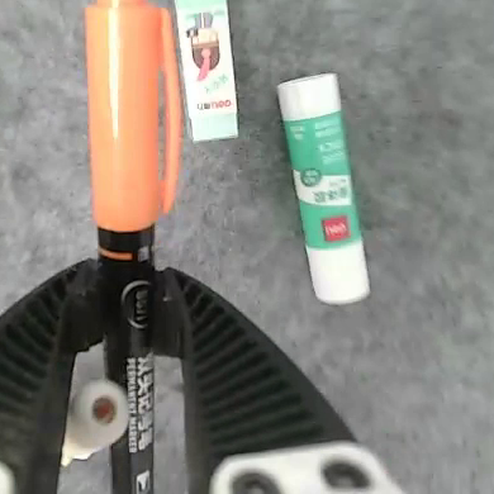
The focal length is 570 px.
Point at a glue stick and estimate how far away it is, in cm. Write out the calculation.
Location: (323, 188)
Edge pixels: (306, 77), (341, 304)
Size in the image = sqrt((341 - 306)**2 + (304 - 77)**2) = 230 px
Physical size ~ 8.2 cm
Distance = focal length * physical size / size in the image = 570 * 8.2 / 230 = 20.3 cm
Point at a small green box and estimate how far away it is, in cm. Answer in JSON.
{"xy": [204, 44], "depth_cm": 18.6}
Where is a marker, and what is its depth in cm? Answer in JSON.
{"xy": [129, 127], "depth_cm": 11.2}
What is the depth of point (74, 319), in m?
0.115
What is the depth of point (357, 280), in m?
0.207
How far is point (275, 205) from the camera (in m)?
0.214
